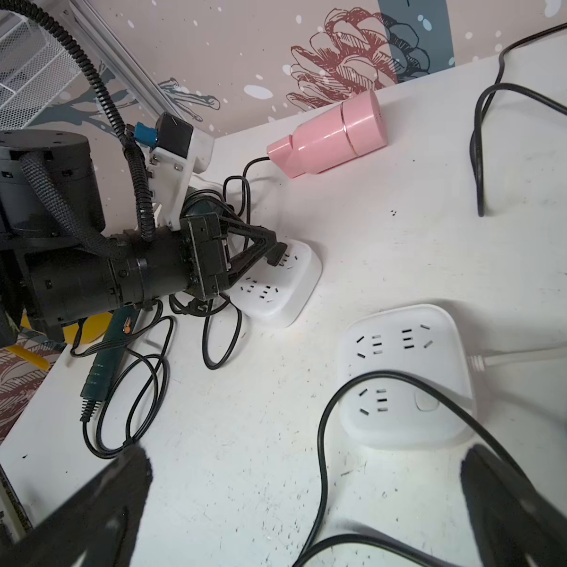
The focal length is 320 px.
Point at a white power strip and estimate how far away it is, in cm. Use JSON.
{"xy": [271, 292], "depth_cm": 35.3}
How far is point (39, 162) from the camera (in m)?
0.189
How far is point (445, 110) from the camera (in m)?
0.409
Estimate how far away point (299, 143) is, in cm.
44.0
